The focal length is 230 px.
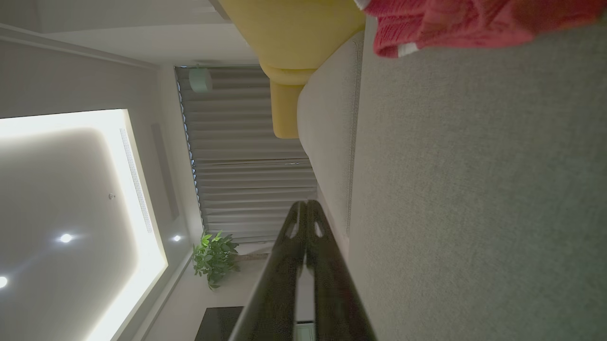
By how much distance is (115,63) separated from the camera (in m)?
2.452

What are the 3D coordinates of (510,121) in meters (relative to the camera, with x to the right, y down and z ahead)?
(0.105, -0.035, 0.116)

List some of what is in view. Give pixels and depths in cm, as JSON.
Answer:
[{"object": "potted plant", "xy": [214, 258], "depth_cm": 332.4}]

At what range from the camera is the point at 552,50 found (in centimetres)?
9.5

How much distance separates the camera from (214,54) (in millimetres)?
2507

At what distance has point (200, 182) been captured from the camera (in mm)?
3851

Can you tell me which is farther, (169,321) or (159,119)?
(159,119)

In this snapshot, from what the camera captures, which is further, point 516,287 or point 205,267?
point 205,267

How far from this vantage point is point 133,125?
2.777 meters

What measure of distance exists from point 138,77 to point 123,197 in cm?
150.0

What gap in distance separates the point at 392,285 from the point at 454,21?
228 millimetres

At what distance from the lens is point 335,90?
0.612 metres

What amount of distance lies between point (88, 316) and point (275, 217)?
8.747ft

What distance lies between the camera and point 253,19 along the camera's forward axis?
0.570 m

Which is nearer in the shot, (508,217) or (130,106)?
(508,217)

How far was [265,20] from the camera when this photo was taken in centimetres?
56.8

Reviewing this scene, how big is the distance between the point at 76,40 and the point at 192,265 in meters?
3.182

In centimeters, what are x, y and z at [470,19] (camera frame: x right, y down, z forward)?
(7.6, -7.8, 10.3)
